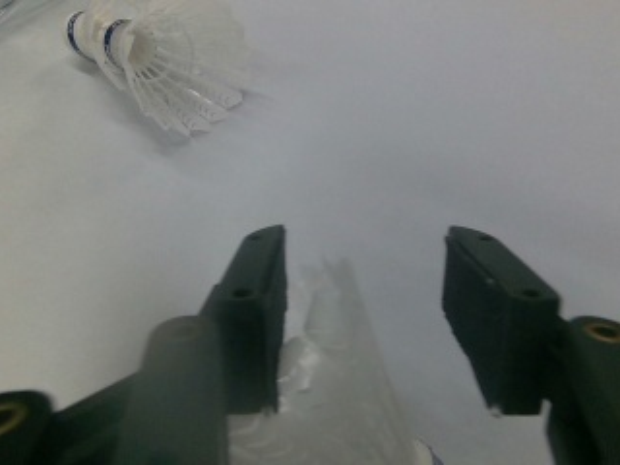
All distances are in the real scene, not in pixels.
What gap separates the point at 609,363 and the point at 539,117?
0.593ft

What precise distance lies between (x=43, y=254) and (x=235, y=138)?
0.321ft

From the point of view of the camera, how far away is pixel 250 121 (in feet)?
0.710

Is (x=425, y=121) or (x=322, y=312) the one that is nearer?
(x=322, y=312)

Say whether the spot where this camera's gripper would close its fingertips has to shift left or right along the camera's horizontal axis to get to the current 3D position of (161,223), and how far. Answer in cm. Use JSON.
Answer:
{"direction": "left", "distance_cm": 7.7}

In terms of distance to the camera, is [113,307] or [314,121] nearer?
[113,307]

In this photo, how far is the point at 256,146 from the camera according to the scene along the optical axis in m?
0.206

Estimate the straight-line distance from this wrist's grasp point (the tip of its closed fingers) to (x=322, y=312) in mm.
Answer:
47

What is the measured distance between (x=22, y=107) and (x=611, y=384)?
11.01 inches

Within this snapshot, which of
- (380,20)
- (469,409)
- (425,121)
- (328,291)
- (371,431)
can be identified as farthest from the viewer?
(380,20)

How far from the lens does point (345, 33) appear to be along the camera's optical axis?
25.4cm

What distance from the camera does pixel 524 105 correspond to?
0.692 ft

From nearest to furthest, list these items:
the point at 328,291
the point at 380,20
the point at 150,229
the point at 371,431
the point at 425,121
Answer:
the point at 371,431 → the point at 328,291 → the point at 150,229 → the point at 425,121 → the point at 380,20

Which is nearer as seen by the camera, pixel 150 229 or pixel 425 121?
pixel 150 229

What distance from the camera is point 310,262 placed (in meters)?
0.168

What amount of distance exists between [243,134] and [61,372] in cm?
12.7

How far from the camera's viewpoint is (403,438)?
0.116 meters

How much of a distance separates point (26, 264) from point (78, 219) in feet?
0.087

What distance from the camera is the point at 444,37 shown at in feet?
0.810

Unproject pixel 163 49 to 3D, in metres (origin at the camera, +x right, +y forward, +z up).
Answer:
(-0.078, 0.228, 0.098)

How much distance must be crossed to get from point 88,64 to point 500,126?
0.768 feet

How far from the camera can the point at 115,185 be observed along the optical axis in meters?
0.198

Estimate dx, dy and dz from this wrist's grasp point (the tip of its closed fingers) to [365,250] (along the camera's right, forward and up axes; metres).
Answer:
(0.008, 0.057, -0.001)

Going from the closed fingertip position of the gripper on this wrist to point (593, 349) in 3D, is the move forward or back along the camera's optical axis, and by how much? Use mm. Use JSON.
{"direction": "back", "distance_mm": 50}

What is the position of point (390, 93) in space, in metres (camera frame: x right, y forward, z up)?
(0.043, 0.222, 0.074)

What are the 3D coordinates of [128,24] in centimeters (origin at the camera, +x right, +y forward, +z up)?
(-9.0, 21.1, 10.3)

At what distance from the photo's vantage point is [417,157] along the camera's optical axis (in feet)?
0.643
